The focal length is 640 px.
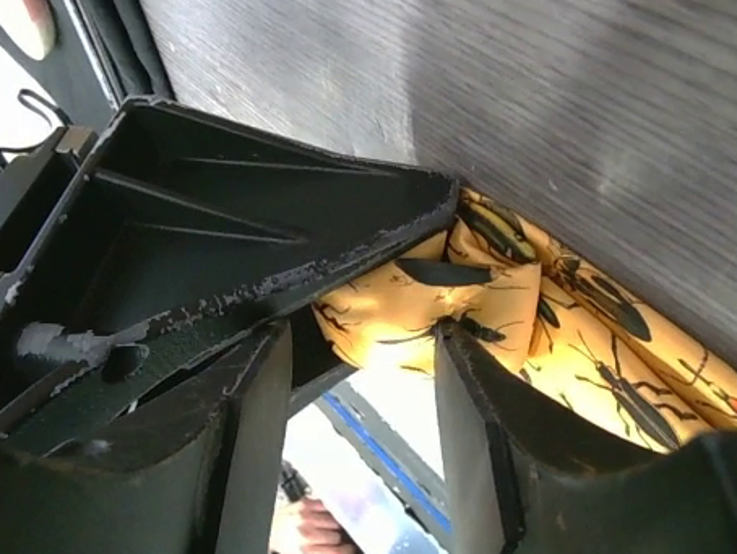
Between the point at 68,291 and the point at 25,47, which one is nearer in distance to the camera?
the point at 68,291

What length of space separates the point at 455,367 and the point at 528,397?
0.69 inches

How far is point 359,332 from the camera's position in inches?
5.96

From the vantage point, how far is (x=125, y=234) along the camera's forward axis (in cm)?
14.7

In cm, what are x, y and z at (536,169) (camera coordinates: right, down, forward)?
(3.4, -2.1, 12.7)

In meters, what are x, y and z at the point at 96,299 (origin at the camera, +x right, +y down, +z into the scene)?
(-0.059, 0.005, 0.137)

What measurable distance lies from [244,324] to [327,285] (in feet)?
0.063

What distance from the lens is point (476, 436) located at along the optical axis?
8.7 centimetres

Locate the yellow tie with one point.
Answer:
[612, 354]

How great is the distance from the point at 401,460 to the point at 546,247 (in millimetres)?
254

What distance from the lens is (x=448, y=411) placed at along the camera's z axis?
0.378ft

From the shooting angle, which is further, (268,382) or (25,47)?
(25,47)

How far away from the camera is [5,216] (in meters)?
0.138

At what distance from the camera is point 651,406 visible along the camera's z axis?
5.13 inches

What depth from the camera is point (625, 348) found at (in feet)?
0.436

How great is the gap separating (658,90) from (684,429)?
0.069 m

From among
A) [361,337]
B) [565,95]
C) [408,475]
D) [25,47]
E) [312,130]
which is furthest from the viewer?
[25,47]

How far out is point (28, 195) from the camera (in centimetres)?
14.3
